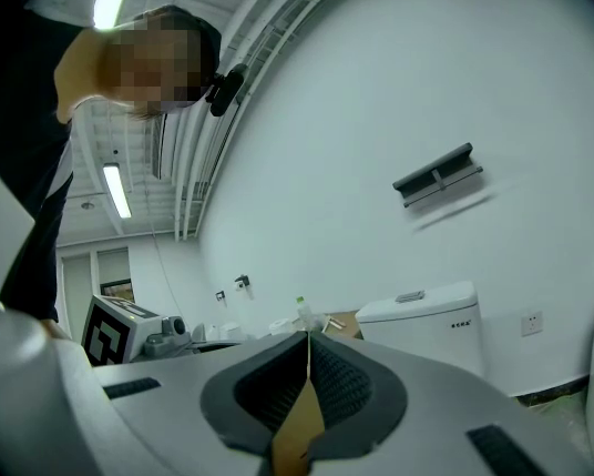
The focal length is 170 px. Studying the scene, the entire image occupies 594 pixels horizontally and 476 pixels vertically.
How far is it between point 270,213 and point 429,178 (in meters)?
1.017

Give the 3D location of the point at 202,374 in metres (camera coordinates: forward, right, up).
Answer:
(0.046, -0.036, -0.049)

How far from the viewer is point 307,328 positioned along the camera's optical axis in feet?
2.069

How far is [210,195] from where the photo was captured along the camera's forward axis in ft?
8.306

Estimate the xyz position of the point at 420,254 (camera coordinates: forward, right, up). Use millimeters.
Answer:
(531, 460, -57)

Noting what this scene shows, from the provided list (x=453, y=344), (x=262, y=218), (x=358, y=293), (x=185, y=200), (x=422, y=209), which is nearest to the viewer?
(x=453, y=344)

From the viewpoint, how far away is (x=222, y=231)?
2.171 metres

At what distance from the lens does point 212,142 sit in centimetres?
172.3

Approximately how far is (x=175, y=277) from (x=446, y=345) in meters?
4.060

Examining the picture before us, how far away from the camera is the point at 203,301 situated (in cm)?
314.6

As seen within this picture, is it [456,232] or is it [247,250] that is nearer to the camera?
[456,232]

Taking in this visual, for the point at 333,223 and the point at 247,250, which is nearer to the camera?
the point at 333,223

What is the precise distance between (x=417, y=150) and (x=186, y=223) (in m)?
3.490

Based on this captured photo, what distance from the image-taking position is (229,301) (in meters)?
2.320

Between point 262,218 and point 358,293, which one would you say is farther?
point 262,218

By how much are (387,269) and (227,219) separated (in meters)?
1.852

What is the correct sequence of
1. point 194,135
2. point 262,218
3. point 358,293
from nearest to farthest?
point 358,293, point 262,218, point 194,135

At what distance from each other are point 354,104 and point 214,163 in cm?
194.0

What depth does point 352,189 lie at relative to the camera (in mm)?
731

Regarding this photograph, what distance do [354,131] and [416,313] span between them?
776 millimetres

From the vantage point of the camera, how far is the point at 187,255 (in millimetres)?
3355

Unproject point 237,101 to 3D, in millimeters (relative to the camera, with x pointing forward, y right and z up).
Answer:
(1408, -608, 1370)

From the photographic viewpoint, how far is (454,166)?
408 millimetres
